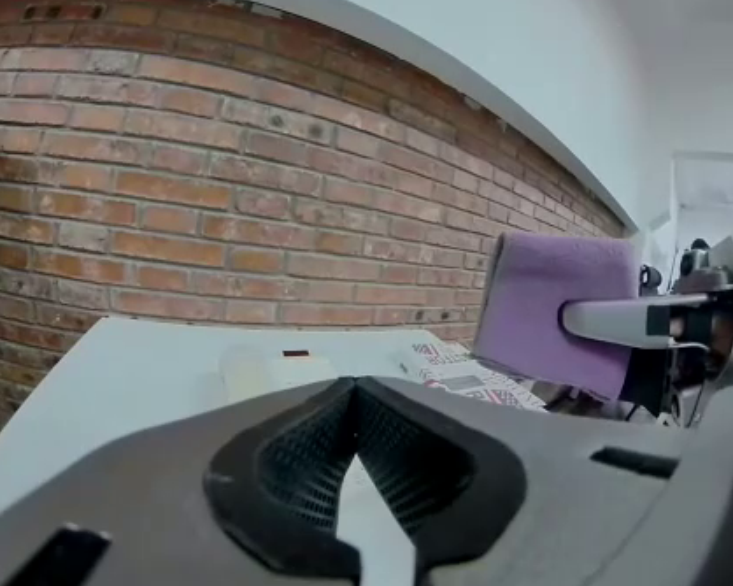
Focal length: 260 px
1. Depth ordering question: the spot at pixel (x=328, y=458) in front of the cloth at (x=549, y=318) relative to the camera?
Yes.
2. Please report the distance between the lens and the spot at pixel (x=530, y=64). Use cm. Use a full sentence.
The spot at pixel (x=530, y=64) sits 53 centimeters from the camera.
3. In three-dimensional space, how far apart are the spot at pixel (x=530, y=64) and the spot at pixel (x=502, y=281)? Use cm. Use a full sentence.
The direct distance between the spot at pixel (x=530, y=64) and the spot at pixel (x=502, y=281) works out to 83 centimeters.
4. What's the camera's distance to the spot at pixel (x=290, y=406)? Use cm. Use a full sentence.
The spot at pixel (x=290, y=406) has a depth from the camera of 9 centimeters.
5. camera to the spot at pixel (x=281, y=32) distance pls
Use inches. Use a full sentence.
The spot at pixel (x=281, y=32) appears at a camera distance of 15 inches.
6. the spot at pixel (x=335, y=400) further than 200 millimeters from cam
No.
